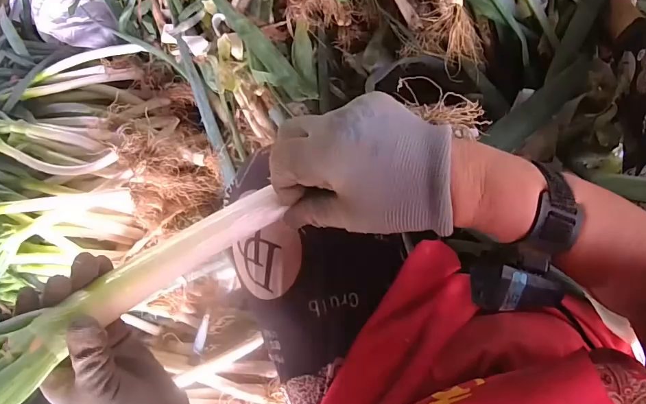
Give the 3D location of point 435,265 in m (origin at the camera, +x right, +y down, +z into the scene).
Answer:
(0.103, 0.057, 0.372)

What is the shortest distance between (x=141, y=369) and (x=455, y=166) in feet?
0.794

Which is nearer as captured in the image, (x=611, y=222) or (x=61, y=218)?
(x=611, y=222)

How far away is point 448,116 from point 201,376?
616 mm

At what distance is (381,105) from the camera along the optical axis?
25.3 centimetres

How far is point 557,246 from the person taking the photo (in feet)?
0.785

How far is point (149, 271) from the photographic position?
0.247m

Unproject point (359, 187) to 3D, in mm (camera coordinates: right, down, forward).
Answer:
(20, -8, 237)

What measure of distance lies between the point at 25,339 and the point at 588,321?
1.554 ft

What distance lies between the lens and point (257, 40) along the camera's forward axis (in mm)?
637

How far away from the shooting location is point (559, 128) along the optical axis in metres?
0.520

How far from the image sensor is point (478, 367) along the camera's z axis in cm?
34.6

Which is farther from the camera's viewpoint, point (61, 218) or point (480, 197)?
point (61, 218)

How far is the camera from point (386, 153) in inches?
8.97

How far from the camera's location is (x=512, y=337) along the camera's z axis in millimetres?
352

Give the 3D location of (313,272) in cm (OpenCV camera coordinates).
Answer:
(-0.8, 5.7, 33.8)

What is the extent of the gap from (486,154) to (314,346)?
8.30 inches

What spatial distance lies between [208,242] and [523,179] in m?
0.202

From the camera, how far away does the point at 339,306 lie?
33.9 cm

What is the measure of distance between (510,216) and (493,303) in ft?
0.193
